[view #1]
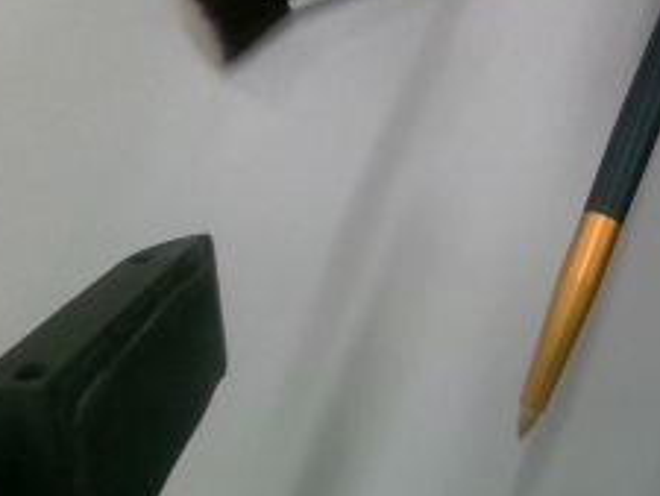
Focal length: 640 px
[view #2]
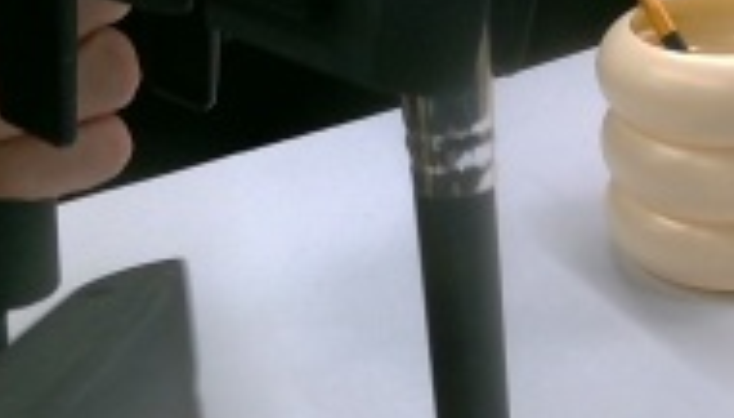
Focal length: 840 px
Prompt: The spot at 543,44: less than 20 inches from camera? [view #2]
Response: No.

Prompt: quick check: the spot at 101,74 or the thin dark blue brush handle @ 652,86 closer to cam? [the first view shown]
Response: The thin dark blue brush handle @ 652,86.

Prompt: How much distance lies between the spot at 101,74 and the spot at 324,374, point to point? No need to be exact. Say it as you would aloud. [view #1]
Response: Four inches.

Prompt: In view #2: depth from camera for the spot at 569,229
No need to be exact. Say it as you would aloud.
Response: Fifteen inches.

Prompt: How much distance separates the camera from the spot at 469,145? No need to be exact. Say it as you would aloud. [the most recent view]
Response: Five inches.

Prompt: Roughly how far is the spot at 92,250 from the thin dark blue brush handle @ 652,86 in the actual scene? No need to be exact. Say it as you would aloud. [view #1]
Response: Six inches.

